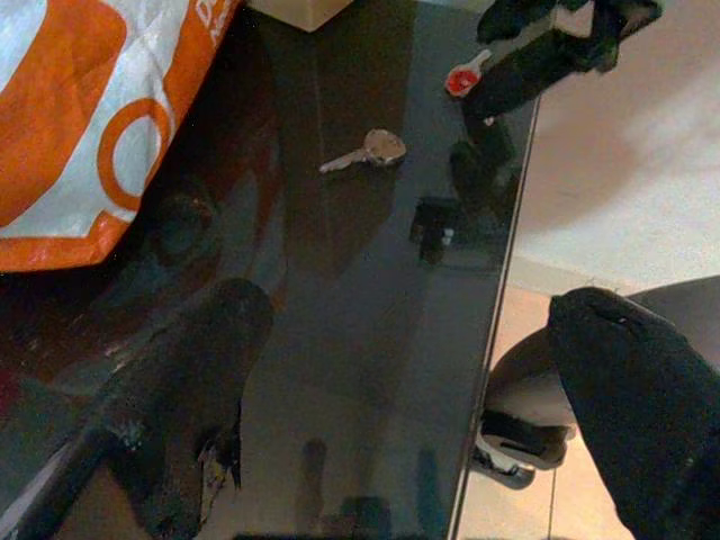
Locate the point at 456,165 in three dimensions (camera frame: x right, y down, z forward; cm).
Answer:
(6.1, -7.0, 30.2)

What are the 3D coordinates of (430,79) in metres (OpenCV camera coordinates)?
(0.050, -0.145, 0.340)

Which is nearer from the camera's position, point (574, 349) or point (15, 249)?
point (574, 349)

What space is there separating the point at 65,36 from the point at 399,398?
0.724ft

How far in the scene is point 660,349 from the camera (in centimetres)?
7.3

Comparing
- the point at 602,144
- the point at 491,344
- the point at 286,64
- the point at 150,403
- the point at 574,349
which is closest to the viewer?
the point at 150,403

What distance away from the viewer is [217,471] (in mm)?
77

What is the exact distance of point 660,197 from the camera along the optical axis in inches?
27.41

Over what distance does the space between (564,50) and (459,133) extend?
0.283 feet

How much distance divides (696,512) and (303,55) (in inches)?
14.26

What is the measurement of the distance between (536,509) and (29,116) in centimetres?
89.5

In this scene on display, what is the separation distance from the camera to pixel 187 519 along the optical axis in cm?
6.8

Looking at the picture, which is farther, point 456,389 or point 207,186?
point 207,186

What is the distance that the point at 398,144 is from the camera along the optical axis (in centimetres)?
30.0

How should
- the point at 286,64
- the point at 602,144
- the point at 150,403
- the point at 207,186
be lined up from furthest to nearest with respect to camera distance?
the point at 602,144 → the point at 286,64 → the point at 207,186 → the point at 150,403

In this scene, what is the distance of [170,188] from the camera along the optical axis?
0.926 feet

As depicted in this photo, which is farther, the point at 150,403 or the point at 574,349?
the point at 574,349

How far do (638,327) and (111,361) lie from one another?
0.791ft

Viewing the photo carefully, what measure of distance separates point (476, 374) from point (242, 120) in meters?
0.22

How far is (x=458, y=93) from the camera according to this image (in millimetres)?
328

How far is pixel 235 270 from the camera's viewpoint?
0.857 ft

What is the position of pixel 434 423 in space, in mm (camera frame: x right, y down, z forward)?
(35, 76, 228)

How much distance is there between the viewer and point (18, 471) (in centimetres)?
21.3
